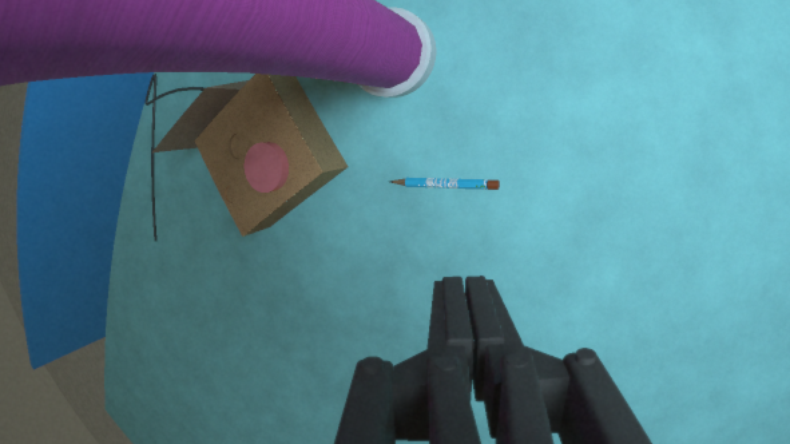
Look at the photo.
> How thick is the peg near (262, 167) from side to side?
2.0 in.
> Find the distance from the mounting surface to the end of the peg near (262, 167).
0.5 in.
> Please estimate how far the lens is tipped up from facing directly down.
26 degrees.
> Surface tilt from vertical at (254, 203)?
90 degrees.
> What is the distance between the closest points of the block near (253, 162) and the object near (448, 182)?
2.0 in.
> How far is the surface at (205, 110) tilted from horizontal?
90 degrees.
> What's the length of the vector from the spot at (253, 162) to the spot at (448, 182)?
7.9 in.
